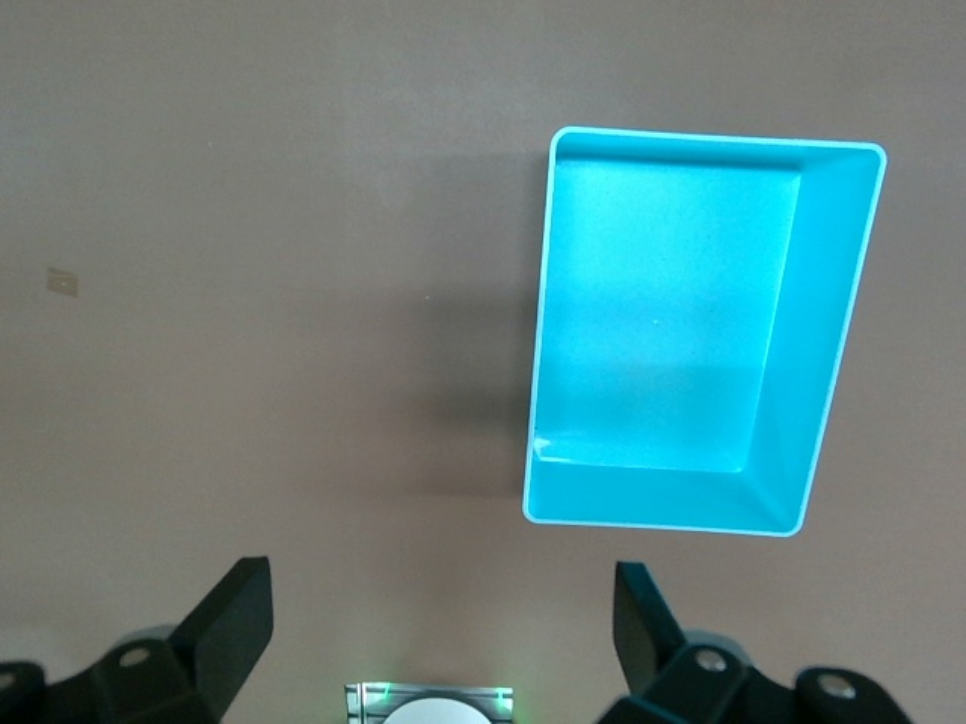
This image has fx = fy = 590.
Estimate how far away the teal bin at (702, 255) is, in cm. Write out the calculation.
Actual span: about 25.1 cm
Opposite edges: (538, 320), (842, 343)
Span in pixels = sqrt((842 - 538)^2 + (343 - 320)^2) = 305 px
Depth = focal length * actual span / span in pixels = 590 * 25.1 / 305 = 48.6 cm
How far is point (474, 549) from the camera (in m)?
0.623
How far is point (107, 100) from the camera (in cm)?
51.1
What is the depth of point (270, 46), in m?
0.495
